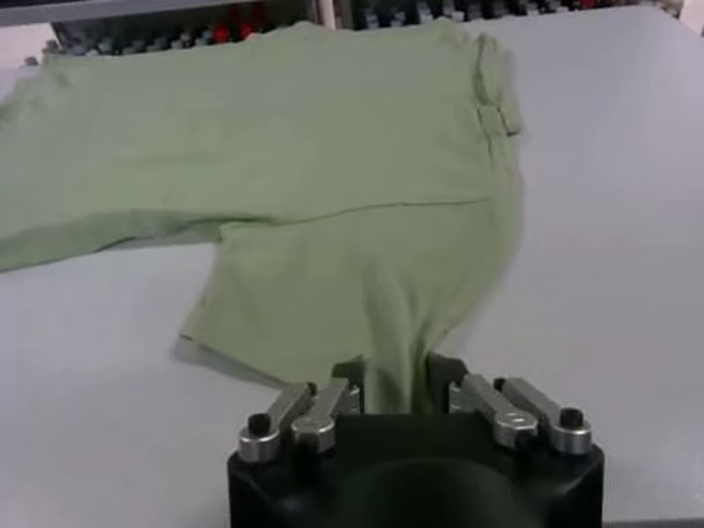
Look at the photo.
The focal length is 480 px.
(1) Which is nearest the camera out of the spot at 267,289 and the shirt seen at 298,159?
(1) the spot at 267,289
(2) the shirt seen at 298,159
Solution: 1
(2) camera to the spot at 331,195 distance pls
(1) 13.0 inches
(2) 25.9 inches
Solution: 1
(3) Judge whether the spot at 697,162 lies more than 10 inches away from the camera.
(1) Yes
(2) No
Solution: 1
(4) Work out how far the spot at 610,29 is from the camera's viewpoint.
(1) 40.4 inches
(2) 4.4 inches
(3) 19.3 inches
(4) 9.2 inches
Solution: 3
(5) Tell me how far into the scene the spot at 558,304 sits, measured from the camera.
(1) 17.2 inches
(2) 9.7 inches
Solution: 2
(6) Give me the range from the camera to the spot at 113,415.
(1) 9.3 inches
(2) 13.7 inches
(3) 6.4 inches
Solution: 1
(7) How far into the scene is the spot at 161,95, counting from the camera?
(1) 19.2 inches
(2) 4.2 inches
(3) 9.0 inches
(4) 2.0 inches
Solution: 1
